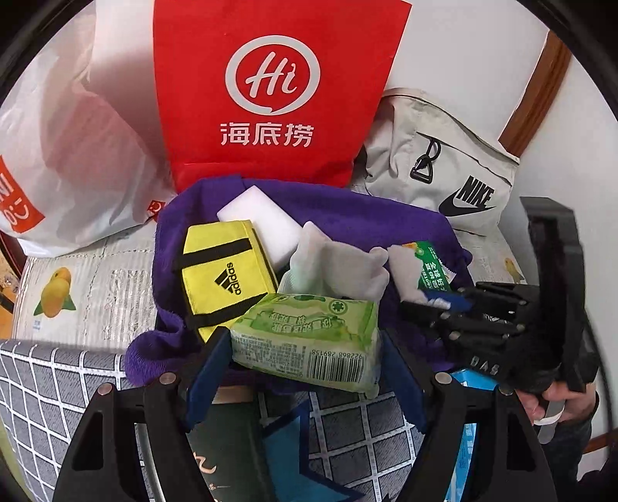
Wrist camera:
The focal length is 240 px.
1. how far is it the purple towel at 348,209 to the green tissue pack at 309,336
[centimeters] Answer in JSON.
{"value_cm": 21.1}
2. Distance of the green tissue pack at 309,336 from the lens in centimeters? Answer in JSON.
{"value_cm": 10.2}
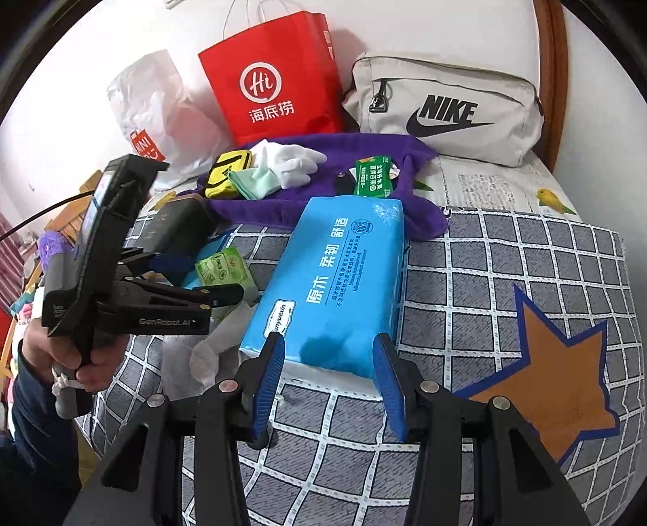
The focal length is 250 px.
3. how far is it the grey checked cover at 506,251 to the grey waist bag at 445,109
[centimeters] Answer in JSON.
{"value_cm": 24.3}
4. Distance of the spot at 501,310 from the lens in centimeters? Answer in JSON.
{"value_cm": 17.8}
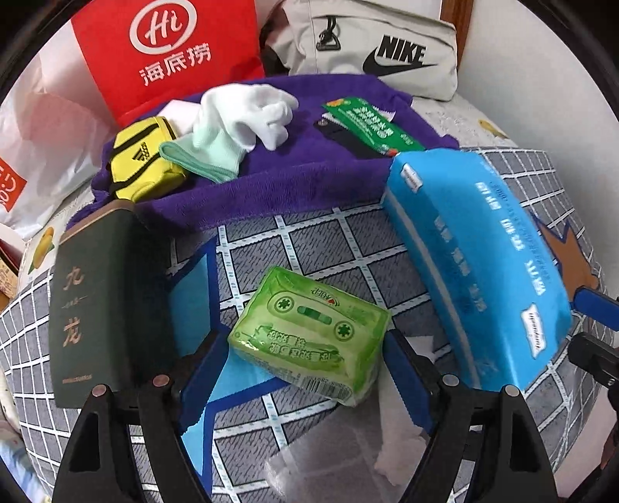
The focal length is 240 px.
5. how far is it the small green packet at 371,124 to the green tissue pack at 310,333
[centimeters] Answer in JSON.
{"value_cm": 22.4}
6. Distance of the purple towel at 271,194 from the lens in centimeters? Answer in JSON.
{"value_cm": 15.2}
